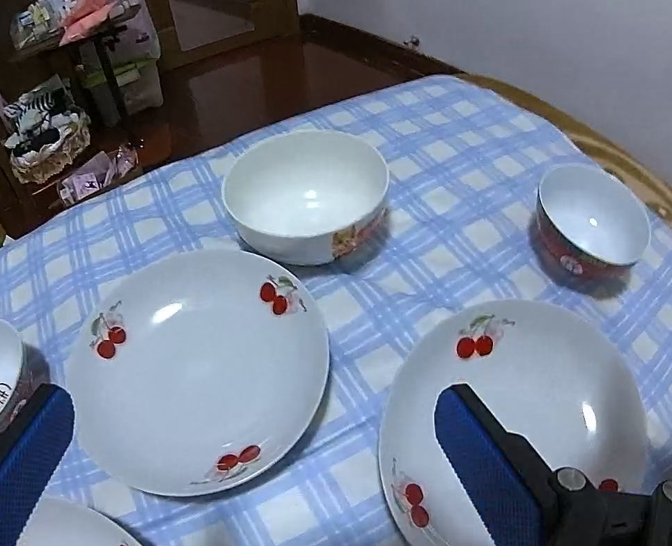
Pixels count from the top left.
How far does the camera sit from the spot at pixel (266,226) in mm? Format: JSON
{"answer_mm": 360}
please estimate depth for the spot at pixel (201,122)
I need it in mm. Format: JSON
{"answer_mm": 1415}
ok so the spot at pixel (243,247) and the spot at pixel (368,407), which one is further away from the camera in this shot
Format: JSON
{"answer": "spot at pixel (243,247)"}
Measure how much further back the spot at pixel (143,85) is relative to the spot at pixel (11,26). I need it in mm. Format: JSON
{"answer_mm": 521}
